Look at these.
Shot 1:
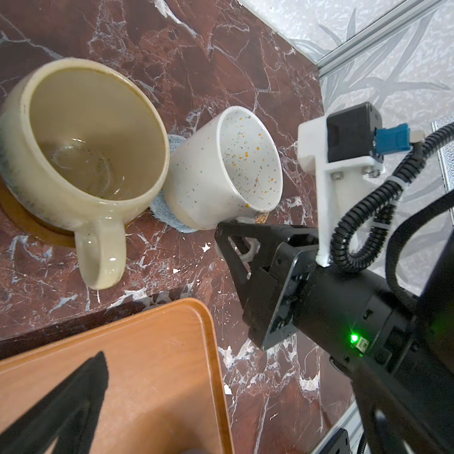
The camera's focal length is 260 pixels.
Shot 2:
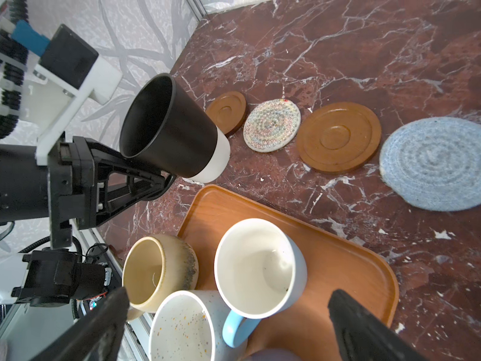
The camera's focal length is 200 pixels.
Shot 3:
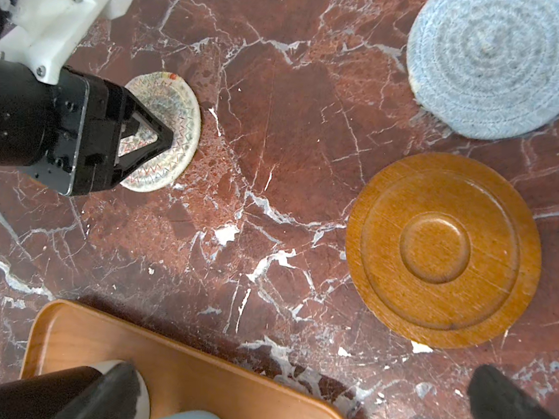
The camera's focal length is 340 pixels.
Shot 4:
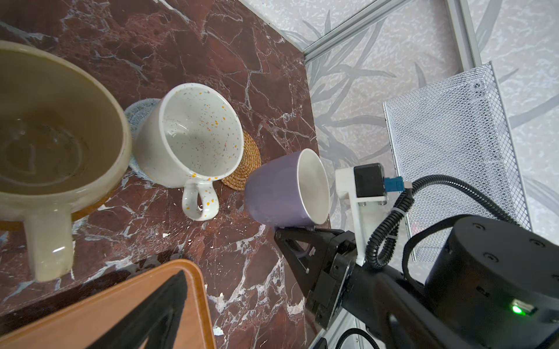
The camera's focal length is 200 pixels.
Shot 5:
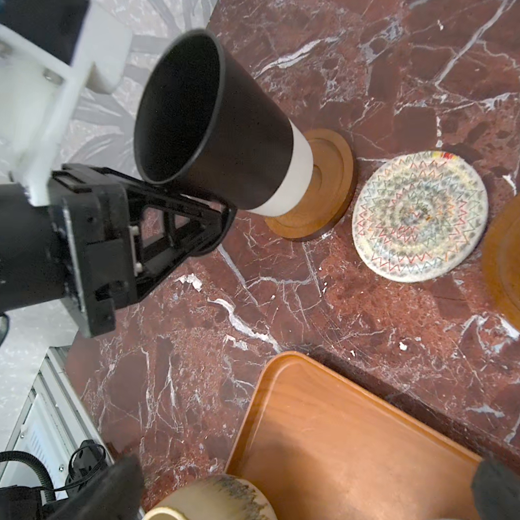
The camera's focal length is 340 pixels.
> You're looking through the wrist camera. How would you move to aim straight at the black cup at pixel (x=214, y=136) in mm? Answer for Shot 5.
left 46, up 71
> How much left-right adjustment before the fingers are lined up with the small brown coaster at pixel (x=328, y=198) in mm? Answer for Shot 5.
right 28
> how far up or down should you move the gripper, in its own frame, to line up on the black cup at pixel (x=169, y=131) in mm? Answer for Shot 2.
up 43
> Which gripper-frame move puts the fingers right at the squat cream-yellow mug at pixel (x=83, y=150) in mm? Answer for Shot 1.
left 129, up 42, forward 174
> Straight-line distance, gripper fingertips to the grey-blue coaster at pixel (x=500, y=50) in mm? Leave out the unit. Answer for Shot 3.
219
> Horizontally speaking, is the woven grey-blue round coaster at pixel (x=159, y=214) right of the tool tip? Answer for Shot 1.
No
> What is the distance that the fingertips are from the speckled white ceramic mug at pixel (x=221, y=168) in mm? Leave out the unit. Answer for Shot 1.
135
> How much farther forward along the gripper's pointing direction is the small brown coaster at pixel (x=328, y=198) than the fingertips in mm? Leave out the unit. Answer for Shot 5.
254
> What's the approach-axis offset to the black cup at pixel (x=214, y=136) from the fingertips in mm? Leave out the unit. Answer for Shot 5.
138
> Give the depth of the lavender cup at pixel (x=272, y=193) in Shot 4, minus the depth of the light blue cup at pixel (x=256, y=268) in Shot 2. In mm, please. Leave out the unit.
-50
